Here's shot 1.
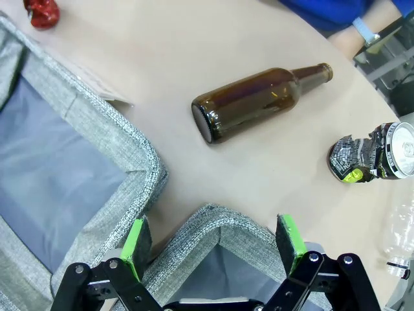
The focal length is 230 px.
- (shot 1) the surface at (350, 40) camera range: 31 cm
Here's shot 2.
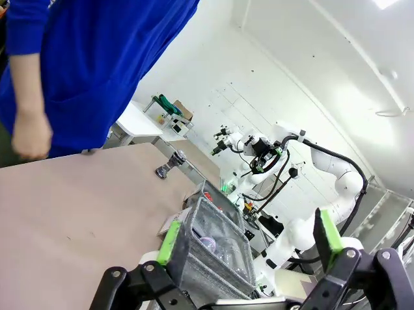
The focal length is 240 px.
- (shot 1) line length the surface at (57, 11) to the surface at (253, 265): 42 cm
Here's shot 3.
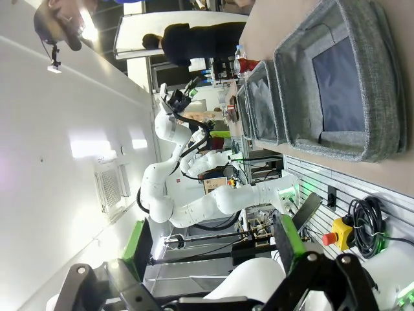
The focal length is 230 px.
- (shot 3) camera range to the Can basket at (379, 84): 21 cm
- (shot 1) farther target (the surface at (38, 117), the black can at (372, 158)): the surface at (38, 117)
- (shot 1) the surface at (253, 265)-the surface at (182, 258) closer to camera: the surface at (182, 258)
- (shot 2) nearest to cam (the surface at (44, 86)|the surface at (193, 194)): the surface at (44, 86)
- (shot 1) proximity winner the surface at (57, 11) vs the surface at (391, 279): the surface at (57, 11)
